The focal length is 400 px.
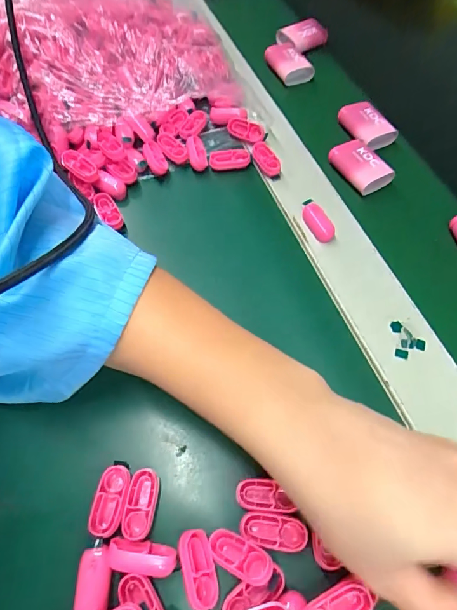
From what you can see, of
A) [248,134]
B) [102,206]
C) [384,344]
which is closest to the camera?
[384,344]

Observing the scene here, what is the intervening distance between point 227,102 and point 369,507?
0.333 metres

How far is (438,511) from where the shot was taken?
0.488 feet

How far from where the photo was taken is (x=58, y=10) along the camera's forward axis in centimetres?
33.5

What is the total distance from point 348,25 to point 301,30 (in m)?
0.099

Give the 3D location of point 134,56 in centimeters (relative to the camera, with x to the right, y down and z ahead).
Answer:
(-8.0, -21.3, 34.0)

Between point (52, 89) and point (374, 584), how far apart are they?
14.98 inches

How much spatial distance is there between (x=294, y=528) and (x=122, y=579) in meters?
0.089

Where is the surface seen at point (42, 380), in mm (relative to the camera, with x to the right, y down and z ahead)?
(-102, 41, 217)

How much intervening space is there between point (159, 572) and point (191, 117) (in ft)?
1.110

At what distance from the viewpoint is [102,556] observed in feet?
0.643

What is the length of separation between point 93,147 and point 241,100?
14.2 cm

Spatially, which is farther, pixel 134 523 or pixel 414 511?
pixel 134 523

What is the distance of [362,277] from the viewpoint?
288 millimetres

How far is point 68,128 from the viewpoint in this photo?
313 millimetres

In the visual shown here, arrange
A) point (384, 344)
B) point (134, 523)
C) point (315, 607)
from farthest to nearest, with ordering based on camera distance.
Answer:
point (384, 344)
point (134, 523)
point (315, 607)

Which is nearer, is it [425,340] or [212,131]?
[425,340]

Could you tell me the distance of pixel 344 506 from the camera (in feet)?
0.525

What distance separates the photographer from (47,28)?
320 mm

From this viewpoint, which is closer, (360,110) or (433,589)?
(433,589)

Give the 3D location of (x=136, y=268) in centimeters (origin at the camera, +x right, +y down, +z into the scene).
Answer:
(-4.8, -1.9, 20.8)

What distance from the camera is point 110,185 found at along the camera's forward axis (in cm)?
31.3

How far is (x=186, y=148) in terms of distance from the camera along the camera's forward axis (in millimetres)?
330
